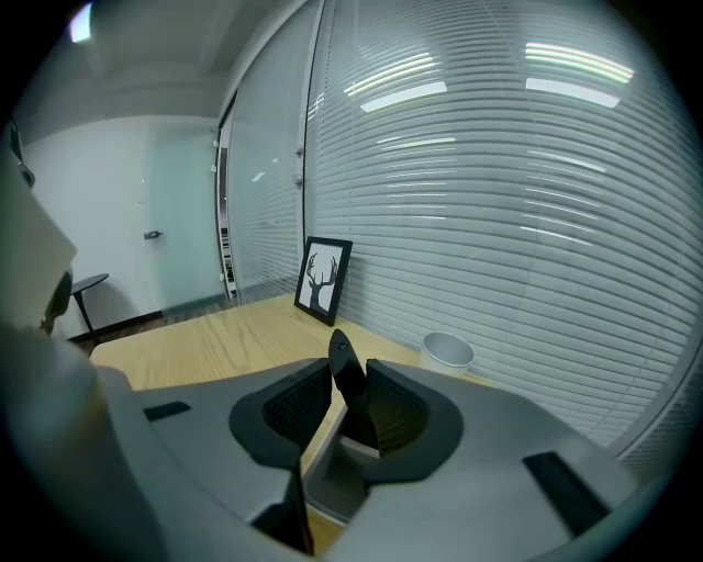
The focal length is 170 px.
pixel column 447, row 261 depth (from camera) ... 280 mm
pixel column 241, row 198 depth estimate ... 841 mm
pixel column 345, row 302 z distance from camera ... 470 mm
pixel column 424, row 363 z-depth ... 195 mm
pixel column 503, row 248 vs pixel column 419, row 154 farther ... Pixel column 419, row 154
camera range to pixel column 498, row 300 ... 233 mm
